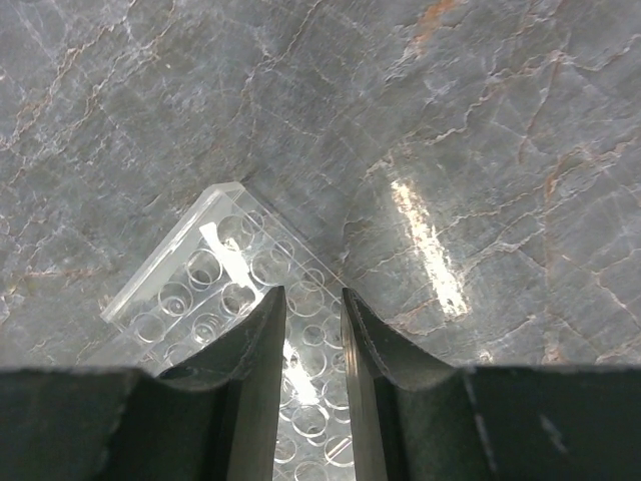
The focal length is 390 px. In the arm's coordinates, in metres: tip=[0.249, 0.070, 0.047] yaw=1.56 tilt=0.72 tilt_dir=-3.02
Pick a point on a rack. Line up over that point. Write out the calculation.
Rack: at (200, 281)
Where the gripper would land: (323, 273)
Offset right in the picture ≈ -0.061 m
Offset up in the picture ≈ -0.005 m
Picture right, in the arm's axes = (cos(yaw), sin(yaw)) = (cos(1.56), sin(1.56)) = (0.011, 1.000)
Picture up, in the arm's axes = (-sin(yaw), cos(yaw)) = (-1.000, 0.011)
Move = offset right × picture right + offset up × picture up = -0.061 × (0.011, 1.000) + (-0.005) × (-1.000, 0.011) = (0.004, -0.061) m
Target = tip + move = (0.249, 0.070) + (0.004, -0.061) = (0.253, 0.009) m
Distance to move = √(0.004² + (-0.061)²) = 0.061 m
Lined up already (within 0.02 m)? 0.061 ≥ 0.02, so no
